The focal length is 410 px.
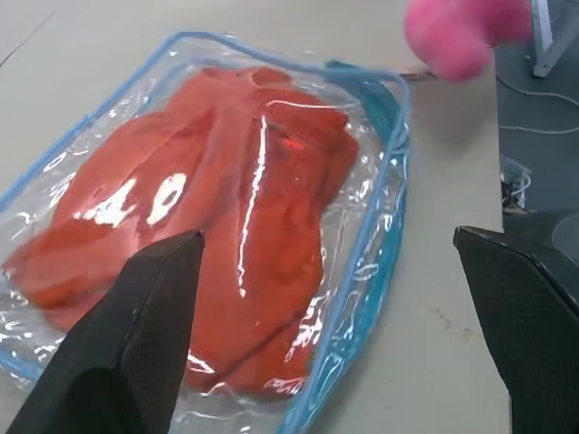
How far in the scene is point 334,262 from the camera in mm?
203

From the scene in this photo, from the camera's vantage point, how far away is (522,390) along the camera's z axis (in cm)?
7.1

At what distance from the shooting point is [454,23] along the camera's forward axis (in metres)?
0.243

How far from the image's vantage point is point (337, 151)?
0.754ft

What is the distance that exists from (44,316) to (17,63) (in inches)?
10.42

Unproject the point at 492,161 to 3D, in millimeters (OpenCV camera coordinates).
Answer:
(136, -37, 270)

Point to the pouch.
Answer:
(367, 264)

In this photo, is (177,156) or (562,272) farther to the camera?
(177,156)

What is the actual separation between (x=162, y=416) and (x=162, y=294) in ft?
0.068

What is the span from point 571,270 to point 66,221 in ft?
0.675

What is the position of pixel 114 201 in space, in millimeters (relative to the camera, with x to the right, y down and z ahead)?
(-87, -8, 199)

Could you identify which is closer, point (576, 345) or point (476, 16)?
point (576, 345)

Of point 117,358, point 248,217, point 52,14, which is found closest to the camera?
point 117,358

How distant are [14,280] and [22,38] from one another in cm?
28.1

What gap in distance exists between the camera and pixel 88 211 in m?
0.199

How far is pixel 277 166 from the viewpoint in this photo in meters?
0.210

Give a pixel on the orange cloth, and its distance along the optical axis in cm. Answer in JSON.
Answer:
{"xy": [214, 212], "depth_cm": 19.2}

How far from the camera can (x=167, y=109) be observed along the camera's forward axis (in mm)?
240

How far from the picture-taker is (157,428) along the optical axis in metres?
0.066
